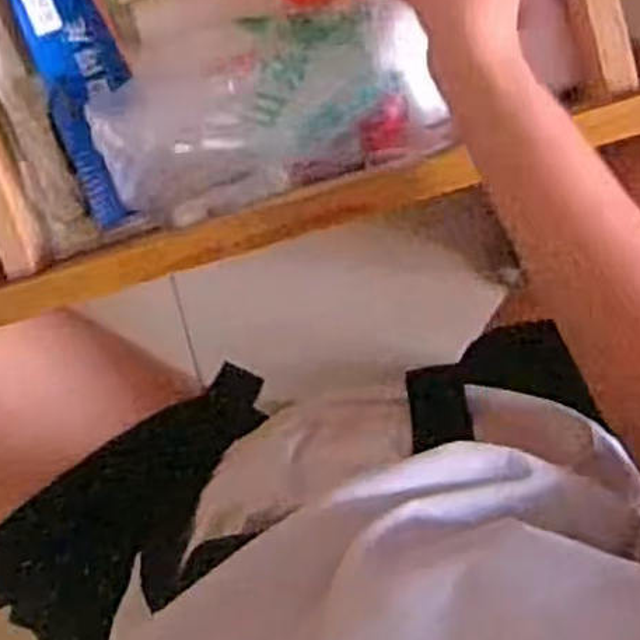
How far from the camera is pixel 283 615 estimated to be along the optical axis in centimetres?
33.5

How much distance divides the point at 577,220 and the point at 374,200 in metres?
0.127

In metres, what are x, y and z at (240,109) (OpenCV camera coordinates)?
(-0.043, -0.114, 0.524)

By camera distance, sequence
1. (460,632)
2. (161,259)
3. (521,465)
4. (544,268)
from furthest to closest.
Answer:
1. (161,259)
2. (544,268)
3. (521,465)
4. (460,632)

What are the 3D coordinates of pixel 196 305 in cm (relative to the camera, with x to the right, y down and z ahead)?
(-13.2, -1.5, 104.1)

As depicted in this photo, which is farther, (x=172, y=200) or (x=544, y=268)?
(x=172, y=200)

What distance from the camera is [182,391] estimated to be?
666 millimetres

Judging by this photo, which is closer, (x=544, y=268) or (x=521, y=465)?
(x=521, y=465)

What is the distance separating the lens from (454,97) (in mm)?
504

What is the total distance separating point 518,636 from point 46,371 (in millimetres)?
422

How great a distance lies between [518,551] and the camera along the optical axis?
33.0cm

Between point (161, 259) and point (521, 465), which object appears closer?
point (521, 465)

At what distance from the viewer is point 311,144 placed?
0.575 meters

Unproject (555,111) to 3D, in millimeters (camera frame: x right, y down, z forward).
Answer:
(115, -102, 477)

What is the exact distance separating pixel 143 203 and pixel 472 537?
0.313 meters

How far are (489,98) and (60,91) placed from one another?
0.842 feet

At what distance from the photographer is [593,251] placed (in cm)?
48.4

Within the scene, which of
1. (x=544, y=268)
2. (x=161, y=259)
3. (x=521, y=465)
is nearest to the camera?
(x=521, y=465)

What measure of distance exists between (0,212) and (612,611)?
1.373ft

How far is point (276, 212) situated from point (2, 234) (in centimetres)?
16.4

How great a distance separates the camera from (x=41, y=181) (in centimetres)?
59.5

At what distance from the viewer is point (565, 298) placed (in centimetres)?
50.0

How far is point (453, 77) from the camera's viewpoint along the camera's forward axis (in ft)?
1.637
